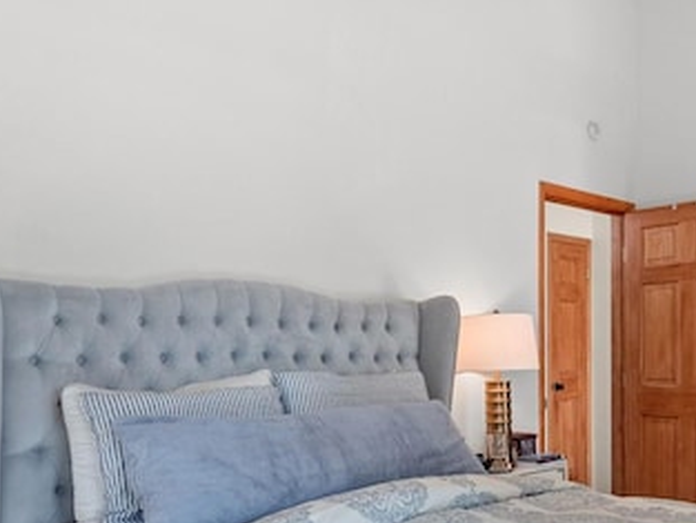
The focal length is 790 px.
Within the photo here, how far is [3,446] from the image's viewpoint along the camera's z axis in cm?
226

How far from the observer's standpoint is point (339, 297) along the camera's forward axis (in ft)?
10.6

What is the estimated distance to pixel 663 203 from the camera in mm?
4623

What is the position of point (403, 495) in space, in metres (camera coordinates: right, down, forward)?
(0.14, 0.58, 1.92)

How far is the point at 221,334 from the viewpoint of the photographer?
2.74 m

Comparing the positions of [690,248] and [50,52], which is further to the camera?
[690,248]

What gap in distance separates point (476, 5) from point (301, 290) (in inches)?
70.4

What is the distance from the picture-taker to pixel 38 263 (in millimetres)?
2504

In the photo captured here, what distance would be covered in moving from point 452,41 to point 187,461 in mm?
2523

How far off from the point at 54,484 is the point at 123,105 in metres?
1.23

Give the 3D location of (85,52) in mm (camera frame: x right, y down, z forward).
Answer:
(-830, -661, 2657)

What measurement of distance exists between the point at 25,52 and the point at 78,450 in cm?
122

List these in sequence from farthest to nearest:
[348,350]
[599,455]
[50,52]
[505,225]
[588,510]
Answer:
[599,455] > [505,225] > [348,350] > [50,52] > [588,510]

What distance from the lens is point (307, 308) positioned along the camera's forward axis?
118 inches

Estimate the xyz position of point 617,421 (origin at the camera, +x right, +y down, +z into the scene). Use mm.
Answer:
(1654, 985, 4670)

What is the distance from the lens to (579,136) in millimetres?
4401

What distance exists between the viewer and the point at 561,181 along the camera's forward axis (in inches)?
168

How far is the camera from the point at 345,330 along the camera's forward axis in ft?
10.2

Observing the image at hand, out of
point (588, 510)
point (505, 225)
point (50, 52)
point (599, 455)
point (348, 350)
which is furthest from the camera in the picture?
point (599, 455)

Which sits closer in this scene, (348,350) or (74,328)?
(74,328)

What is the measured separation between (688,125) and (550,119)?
0.95 meters

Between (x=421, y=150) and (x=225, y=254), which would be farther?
(x=421, y=150)

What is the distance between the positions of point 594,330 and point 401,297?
9.29ft
